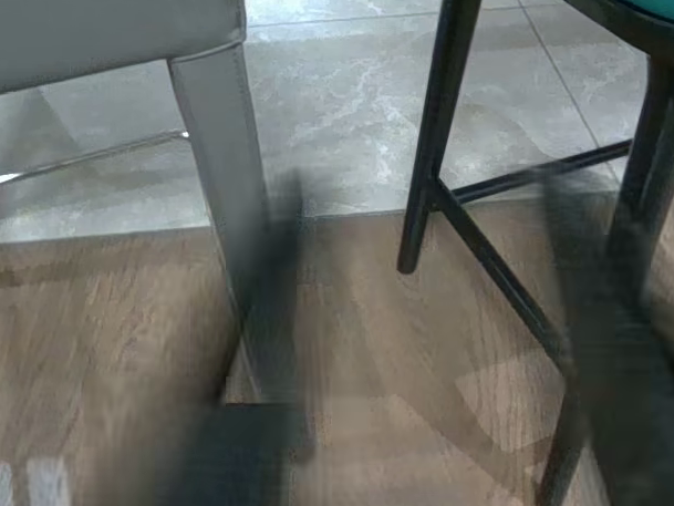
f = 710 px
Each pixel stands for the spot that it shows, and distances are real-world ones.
* **spatial distance the point at x=315, y=52 to the point at x=351, y=6:** 19.6 cm
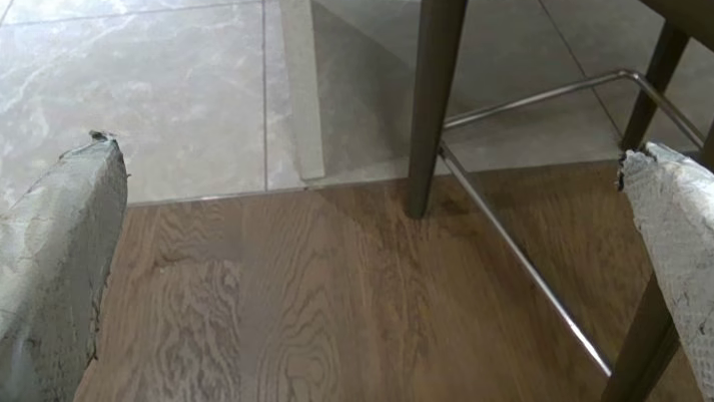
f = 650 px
* **spatial distance the point at x=499, y=46 to the point at x=448, y=185:** 40.7 cm
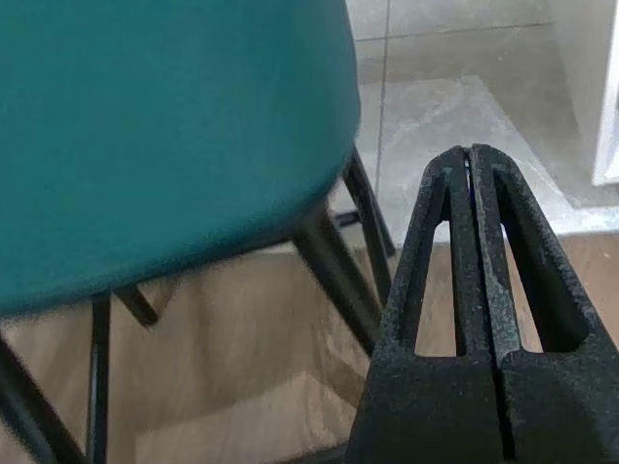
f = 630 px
* **spatial distance the wood floor at x=252, y=411 to the point at x=396, y=106:** 64.6 cm
